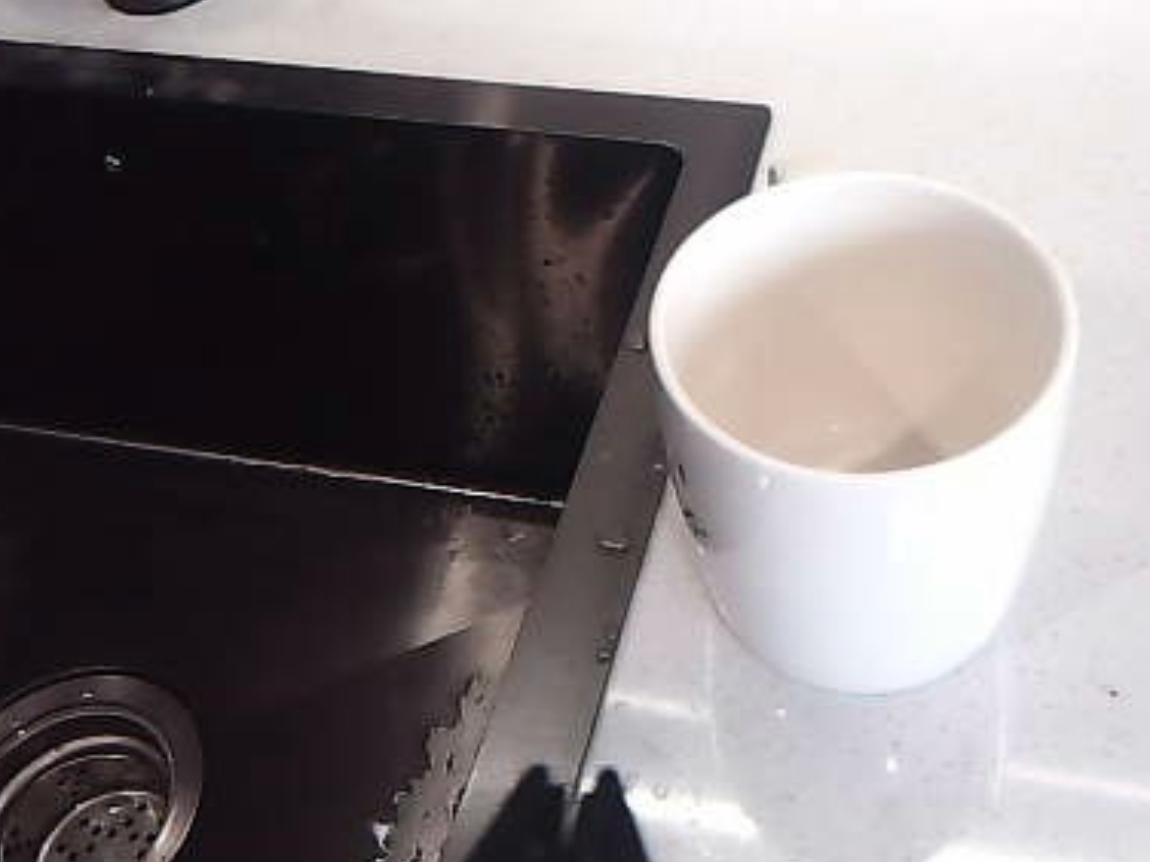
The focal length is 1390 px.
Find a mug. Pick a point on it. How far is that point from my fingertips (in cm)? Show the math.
Where the fingertips would meet: at (578, 830), depth ≈ 9.6 cm
Mug: at (873, 426), depth ≈ 36.0 cm
Forward = object depth - fingertip depth = 36.0 - 9.6 = 26.4 cm
Right of the fingertips ≈ 5.2 cm
Down from the fingertips ≈ -0.2 cm
Total distance = sqrt(forward^2 + right^2 + down^2) = sqrt(26.4^2 + 5.2^2 + (-0.2)^2) = 26.9 cm
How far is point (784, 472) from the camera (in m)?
0.256
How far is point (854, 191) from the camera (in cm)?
30.9
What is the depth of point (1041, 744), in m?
0.311
